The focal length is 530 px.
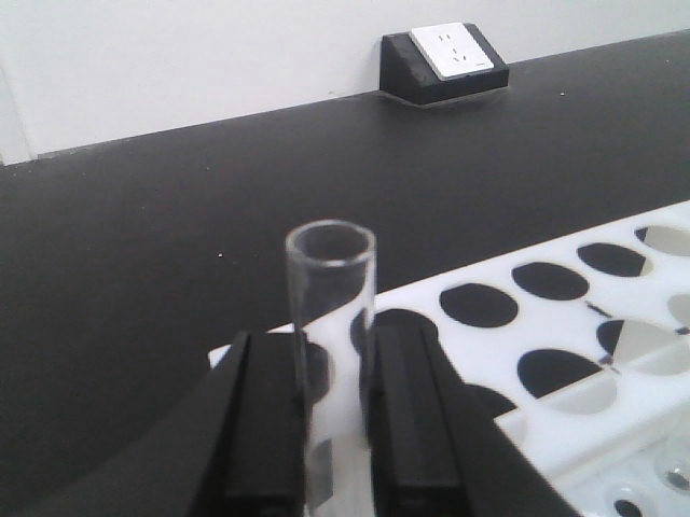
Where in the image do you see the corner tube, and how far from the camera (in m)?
(331,269), 0.089 m

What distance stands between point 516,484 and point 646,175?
476 millimetres

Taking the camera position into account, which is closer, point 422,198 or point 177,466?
point 177,466

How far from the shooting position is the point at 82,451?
234 millimetres

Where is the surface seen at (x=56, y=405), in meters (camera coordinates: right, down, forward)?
(-0.133, 0.081, 0.256)

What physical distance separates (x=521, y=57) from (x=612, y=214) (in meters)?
0.497

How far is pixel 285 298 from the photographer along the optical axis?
323 mm

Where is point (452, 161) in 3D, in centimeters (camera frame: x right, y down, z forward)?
(11.0, -7.2, 50.4)

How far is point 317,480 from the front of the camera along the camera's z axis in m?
0.104

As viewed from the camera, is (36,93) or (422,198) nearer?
(422,198)

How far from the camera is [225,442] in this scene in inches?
3.14

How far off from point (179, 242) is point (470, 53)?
1.576ft

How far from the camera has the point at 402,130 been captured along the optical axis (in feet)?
1.894

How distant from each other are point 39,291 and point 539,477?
0.341 metres

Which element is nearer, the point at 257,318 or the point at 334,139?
the point at 257,318

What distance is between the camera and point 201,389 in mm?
90

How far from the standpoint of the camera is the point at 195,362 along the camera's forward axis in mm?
279

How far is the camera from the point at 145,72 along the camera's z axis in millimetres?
554
